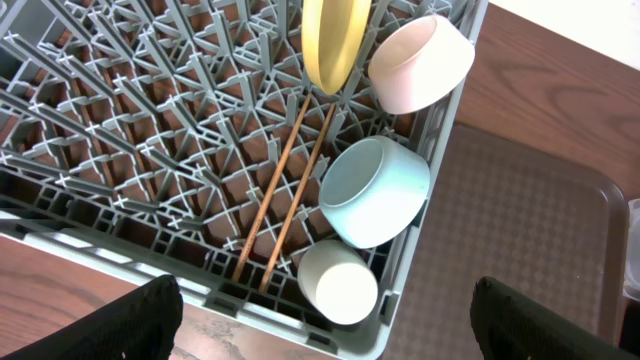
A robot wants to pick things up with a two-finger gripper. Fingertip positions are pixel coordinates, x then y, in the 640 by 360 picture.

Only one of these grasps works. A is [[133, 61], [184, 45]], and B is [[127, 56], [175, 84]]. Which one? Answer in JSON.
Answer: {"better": "A", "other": "slips"}

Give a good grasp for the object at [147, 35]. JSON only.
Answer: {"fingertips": [[143, 59], [174, 50]]}

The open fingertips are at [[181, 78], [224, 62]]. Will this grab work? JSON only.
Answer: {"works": true}

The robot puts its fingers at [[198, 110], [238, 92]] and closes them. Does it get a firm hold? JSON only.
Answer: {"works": false, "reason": "misses"}

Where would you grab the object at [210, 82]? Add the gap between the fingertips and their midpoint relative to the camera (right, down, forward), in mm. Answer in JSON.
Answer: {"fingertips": [[192, 83], [220, 71]], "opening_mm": 36, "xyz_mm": [-141, -125, 391]}

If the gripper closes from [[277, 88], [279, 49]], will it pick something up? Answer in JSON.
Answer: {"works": false, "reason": "slips"}

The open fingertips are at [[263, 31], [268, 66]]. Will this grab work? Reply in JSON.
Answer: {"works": true}

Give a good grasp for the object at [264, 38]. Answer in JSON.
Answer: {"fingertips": [[256, 52], [276, 45]]}

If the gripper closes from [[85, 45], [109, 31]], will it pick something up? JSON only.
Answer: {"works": false, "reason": "misses"}

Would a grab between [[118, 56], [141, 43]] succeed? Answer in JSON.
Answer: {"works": false, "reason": "misses"}

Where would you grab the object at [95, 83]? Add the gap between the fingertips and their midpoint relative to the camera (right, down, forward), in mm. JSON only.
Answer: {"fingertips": [[72, 84], [101, 66]], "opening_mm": 35, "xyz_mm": [-250, -112, 342]}

